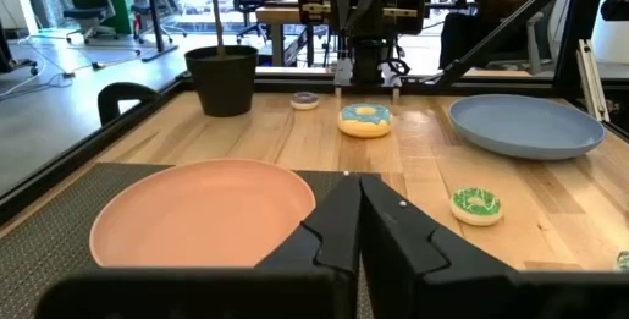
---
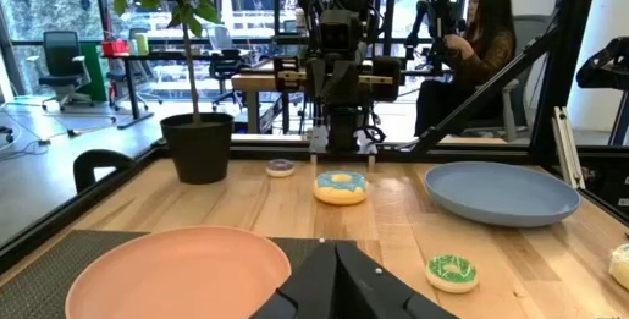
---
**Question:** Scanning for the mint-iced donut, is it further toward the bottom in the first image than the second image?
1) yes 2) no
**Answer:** 2

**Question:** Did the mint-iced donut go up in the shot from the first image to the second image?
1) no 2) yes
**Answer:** 1

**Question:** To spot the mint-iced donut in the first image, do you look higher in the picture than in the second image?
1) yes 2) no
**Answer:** 1

